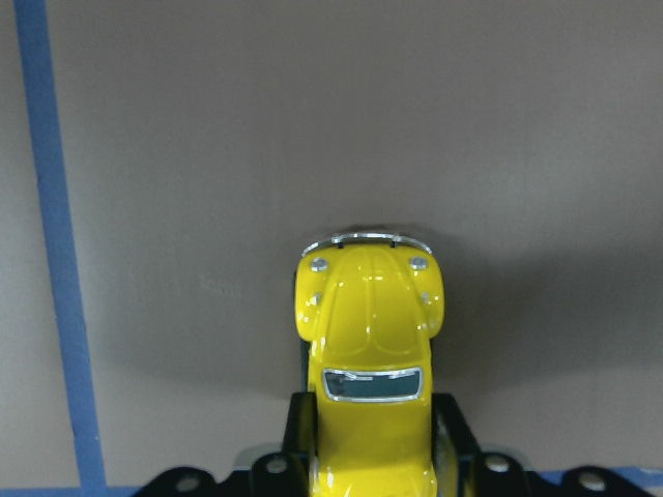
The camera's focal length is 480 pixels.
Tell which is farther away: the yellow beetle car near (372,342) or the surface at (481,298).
the surface at (481,298)
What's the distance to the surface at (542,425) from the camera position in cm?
17.9 centimeters
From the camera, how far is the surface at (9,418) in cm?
17.3 centimeters
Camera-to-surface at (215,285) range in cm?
16.6 centimeters
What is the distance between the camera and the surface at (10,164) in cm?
15.8 centimeters
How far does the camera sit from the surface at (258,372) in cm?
17.2 centimeters
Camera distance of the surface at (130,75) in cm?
15.4 centimeters
